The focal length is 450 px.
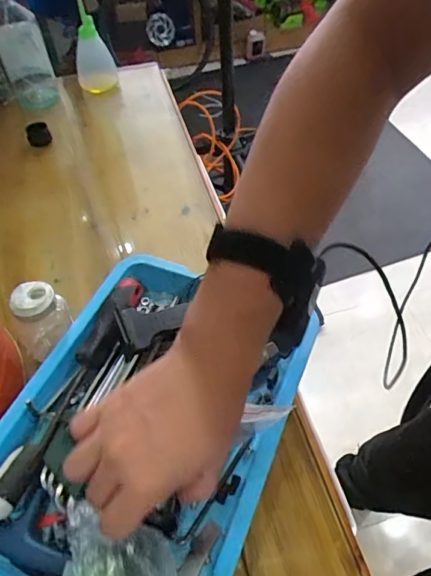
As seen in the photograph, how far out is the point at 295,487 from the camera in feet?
1.232

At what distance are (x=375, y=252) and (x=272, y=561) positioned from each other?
135.4 cm

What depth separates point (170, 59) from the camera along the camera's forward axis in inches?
86.71

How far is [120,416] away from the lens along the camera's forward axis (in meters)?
0.288

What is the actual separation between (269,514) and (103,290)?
261mm

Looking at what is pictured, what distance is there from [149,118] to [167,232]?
0.906ft

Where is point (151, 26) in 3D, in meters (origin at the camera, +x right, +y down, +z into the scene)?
(-0.257, -1.047, 1.858)

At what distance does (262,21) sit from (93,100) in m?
2.088

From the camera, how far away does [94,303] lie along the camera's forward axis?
1.479ft

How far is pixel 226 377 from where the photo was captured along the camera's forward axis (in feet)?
0.924

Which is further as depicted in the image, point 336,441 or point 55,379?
point 336,441

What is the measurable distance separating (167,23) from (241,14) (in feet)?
1.876

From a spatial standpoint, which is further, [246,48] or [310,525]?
[246,48]

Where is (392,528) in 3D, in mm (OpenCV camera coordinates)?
(429, 580, 1068)

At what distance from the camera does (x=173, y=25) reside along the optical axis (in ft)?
6.464

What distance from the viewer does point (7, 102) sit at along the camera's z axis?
2.498ft

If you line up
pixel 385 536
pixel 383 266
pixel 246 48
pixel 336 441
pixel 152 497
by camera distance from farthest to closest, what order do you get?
1. pixel 246 48
2. pixel 383 266
3. pixel 336 441
4. pixel 385 536
5. pixel 152 497

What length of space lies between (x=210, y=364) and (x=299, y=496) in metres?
0.175

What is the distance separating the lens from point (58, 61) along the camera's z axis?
111.9cm

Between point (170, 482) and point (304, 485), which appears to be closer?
point (170, 482)

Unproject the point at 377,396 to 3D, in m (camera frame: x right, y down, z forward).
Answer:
(0.460, 0.308, 1.264)

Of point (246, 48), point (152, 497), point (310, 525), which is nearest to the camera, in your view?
point (152, 497)

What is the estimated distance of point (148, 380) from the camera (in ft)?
0.953
